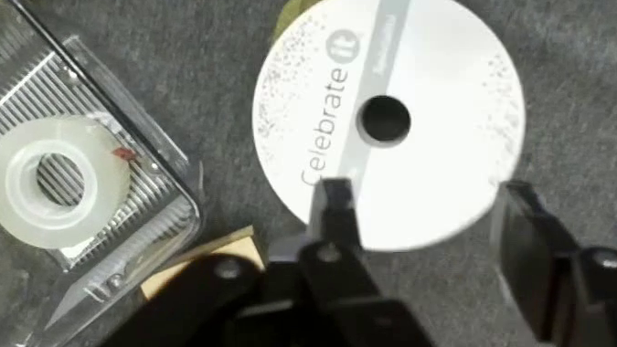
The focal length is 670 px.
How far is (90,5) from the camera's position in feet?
0.901

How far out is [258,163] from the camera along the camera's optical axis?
0.946ft

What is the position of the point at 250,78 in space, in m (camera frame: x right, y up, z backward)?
(-0.024, 0.040, -0.280)

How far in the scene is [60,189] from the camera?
10.97 inches

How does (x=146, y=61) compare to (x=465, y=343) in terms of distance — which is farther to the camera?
(x=465, y=343)

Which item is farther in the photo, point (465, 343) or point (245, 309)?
point (465, 343)

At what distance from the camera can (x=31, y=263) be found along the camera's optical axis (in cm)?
30.0

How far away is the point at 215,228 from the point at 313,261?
0.180 metres

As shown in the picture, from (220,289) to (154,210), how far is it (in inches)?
6.82

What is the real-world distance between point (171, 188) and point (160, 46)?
6.0 centimetres

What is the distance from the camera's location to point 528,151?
0.283 m

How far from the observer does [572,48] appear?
274mm

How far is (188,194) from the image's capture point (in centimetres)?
25.0

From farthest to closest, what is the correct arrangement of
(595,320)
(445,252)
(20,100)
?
(445,252) → (20,100) → (595,320)

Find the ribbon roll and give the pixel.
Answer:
(441, 124)

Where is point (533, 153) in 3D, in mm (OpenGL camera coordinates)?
(95, 8, -283)

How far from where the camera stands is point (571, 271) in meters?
0.127
